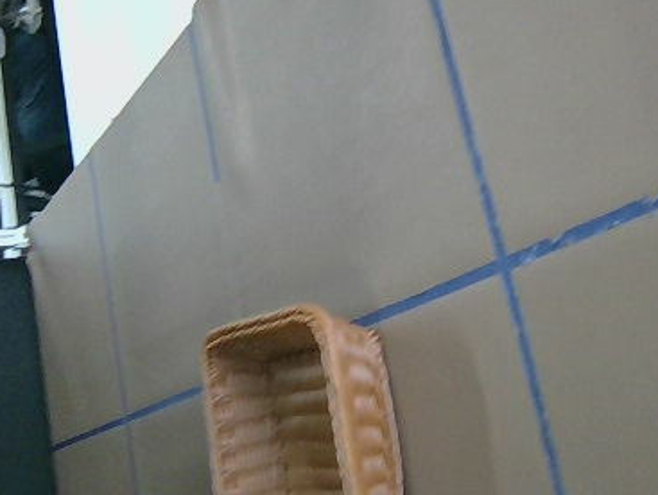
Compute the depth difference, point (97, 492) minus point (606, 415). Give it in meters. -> ~0.853 meters
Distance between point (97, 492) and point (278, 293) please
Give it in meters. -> ~0.684 meters
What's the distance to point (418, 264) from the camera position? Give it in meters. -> ~0.639 meters
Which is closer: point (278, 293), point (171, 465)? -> Point (278, 293)
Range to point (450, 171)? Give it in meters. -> ~0.599 meters
